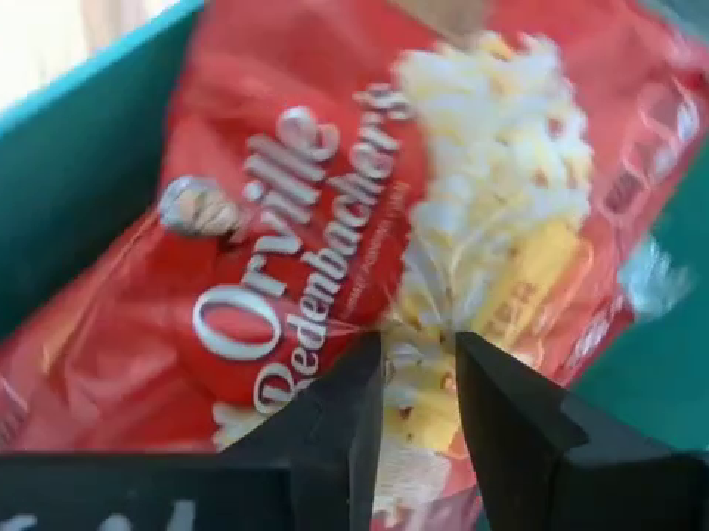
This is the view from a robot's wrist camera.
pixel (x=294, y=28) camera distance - 9 centimeters
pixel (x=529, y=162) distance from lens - 10 centimeters
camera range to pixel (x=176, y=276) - 10 centimeters
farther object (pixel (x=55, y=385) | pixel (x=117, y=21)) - Pixel (x=117, y=21)
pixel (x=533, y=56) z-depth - 10 centimeters
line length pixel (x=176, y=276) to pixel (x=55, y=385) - 3 centimeters
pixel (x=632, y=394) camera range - 18 centimeters
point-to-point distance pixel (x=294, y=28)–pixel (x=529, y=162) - 6 centimeters
